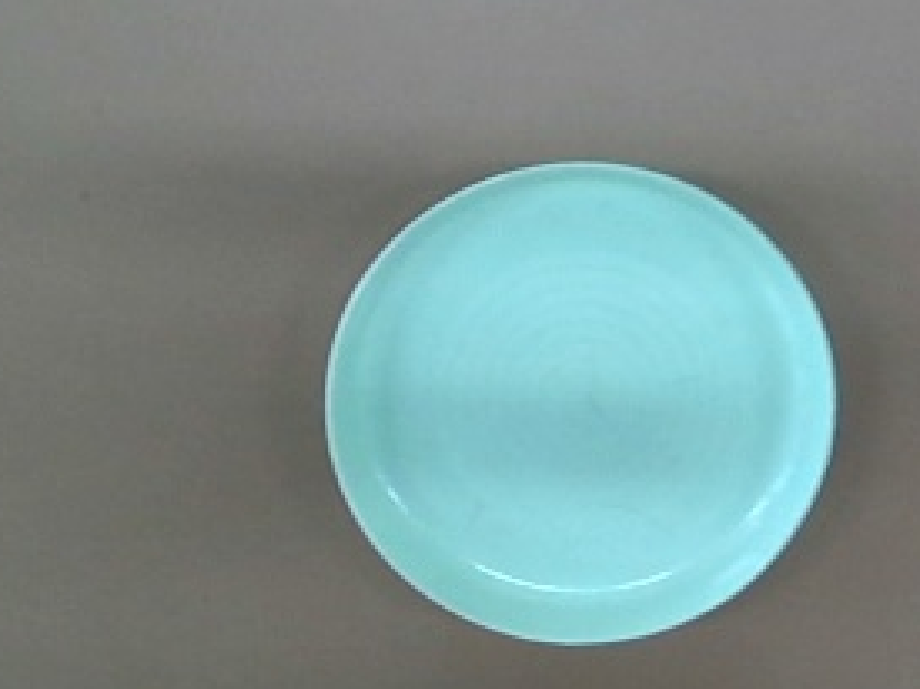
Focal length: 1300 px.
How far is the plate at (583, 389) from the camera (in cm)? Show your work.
Real span ≈ 18.4 cm
Edge pixels: (326, 404), (834, 404)
Apparent span = 834 - 326 = 508 px
Distance from the camera = focal length × real span / apparent span = 1300 × 18.4 / 508 = 47.1 cm
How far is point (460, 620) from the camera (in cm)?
50.1
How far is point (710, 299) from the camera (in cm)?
47.8
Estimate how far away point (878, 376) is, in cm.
49.0
